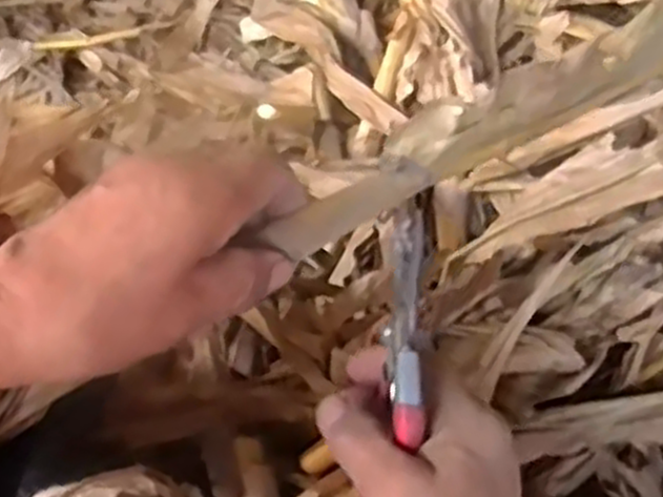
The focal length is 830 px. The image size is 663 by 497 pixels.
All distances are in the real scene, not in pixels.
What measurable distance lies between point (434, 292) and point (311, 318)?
0.102 meters

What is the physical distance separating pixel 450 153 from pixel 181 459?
1.612ft

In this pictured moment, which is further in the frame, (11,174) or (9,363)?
(11,174)

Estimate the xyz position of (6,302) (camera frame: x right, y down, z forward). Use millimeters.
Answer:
(-114, 19, 285)

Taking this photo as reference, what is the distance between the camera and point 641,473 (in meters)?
0.711

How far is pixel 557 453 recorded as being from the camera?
74.0 centimetres

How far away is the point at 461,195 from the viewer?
736 mm

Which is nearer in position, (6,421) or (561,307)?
(6,421)

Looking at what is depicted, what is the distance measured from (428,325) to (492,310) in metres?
0.072

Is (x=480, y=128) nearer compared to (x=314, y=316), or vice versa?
(x=480, y=128)

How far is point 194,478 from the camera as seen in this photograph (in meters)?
0.767

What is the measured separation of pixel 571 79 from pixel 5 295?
271 millimetres

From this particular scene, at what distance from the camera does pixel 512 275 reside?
2.348 ft

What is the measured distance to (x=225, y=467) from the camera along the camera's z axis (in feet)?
2.480

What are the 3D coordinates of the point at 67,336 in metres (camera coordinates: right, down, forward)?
(-0.093, 0.031, 0.288)

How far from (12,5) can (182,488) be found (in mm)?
663

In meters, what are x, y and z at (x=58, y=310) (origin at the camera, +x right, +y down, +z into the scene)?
(-0.096, 0.022, 0.287)

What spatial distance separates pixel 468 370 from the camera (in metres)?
0.677

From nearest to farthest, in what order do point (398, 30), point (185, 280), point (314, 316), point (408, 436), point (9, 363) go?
point (9, 363), point (185, 280), point (408, 436), point (314, 316), point (398, 30)

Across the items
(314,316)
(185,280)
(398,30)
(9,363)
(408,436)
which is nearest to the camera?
(9,363)

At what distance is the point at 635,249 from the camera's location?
25.38 inches

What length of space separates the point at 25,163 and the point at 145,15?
0.718m

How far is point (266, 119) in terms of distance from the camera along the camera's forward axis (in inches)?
33.81
